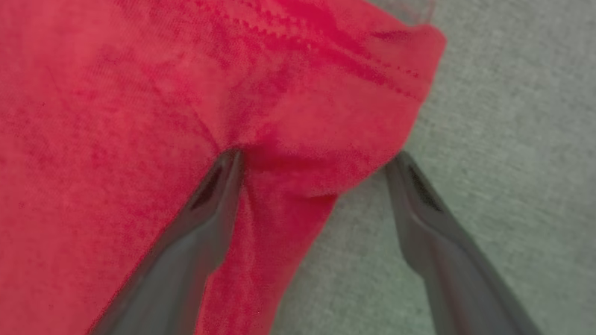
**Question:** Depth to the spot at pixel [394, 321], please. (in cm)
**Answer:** 10.6

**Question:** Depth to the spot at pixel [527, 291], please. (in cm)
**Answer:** 10.5

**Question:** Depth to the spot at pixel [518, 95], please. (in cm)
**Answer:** 9.8

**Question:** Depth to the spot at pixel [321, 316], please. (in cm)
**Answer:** 10.5

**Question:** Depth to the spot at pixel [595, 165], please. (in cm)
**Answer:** 10.1

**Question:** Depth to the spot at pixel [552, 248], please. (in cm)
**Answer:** 10.3

